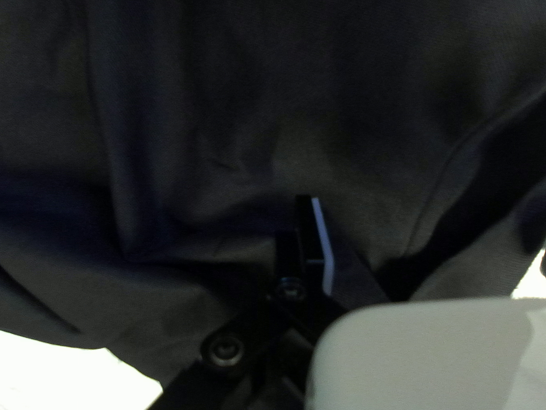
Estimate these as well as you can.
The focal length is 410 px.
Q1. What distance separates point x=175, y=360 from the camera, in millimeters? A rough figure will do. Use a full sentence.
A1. The depth of point x=175, y=360 is 206 millimeters.

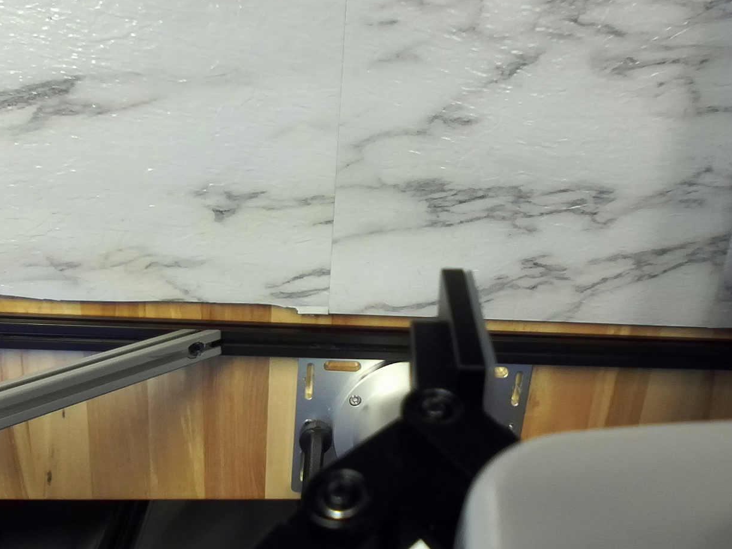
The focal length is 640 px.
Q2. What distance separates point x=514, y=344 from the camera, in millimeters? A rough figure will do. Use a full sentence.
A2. The depth of point x=514, y=344 is 501 millimeters.

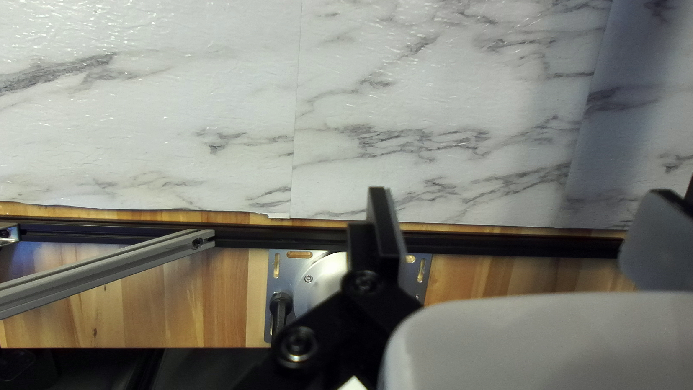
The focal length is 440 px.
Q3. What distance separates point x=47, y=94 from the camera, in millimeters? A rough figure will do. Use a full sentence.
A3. The depth of point x=47, y=94 is 405 millimeters.

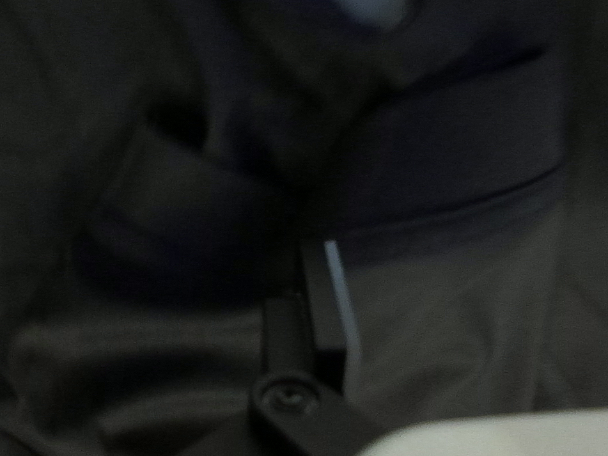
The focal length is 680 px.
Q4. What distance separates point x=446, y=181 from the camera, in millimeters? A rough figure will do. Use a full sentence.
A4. The depth of point x=446, y=181 is 201 millimeters.

